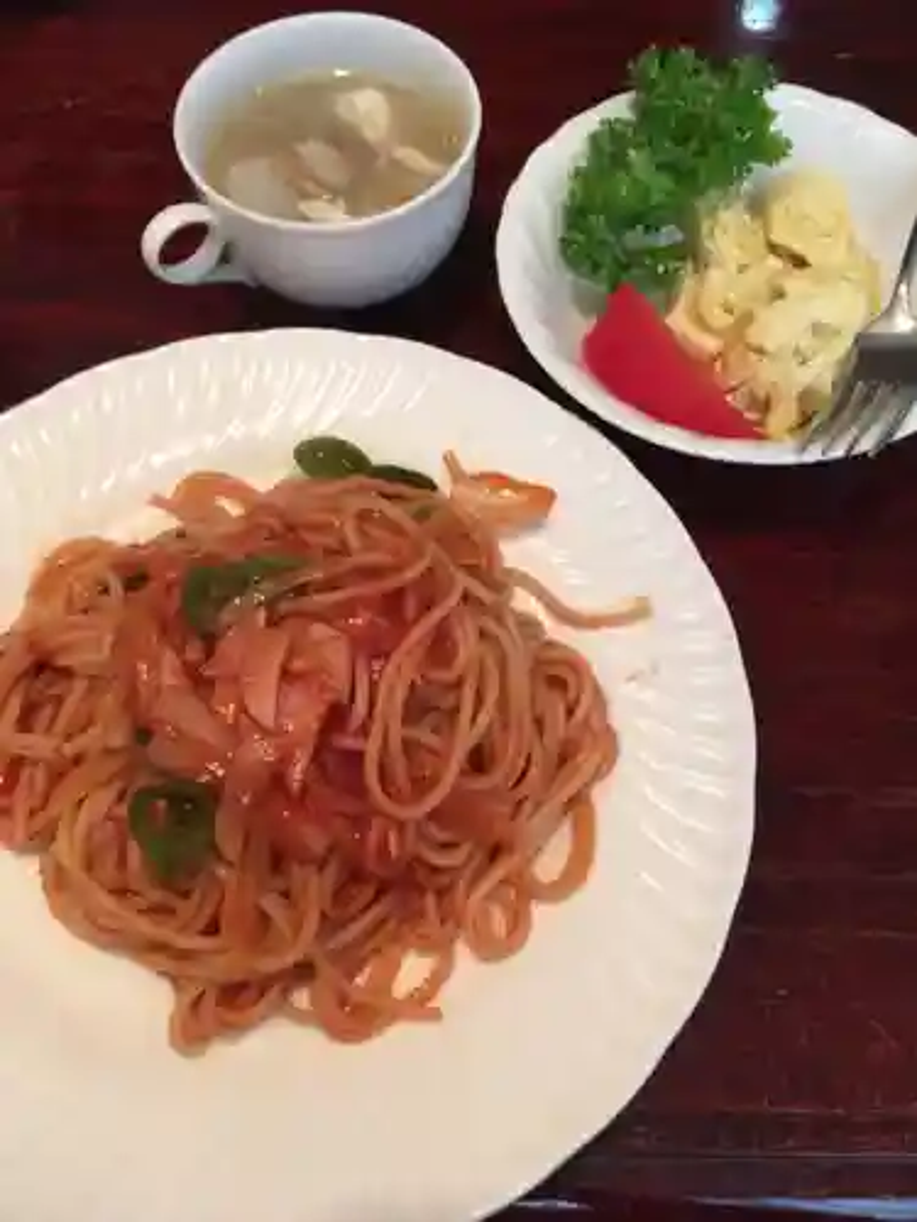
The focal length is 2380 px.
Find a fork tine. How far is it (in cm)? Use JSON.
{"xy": [849, 414], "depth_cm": 66.9}
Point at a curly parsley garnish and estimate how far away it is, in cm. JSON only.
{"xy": [666, 167], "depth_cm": 69.9}
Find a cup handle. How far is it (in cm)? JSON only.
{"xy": [199, 260], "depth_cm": 69.2}
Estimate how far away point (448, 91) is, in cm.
70.5
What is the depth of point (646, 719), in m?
0.633
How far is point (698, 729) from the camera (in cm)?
62.7
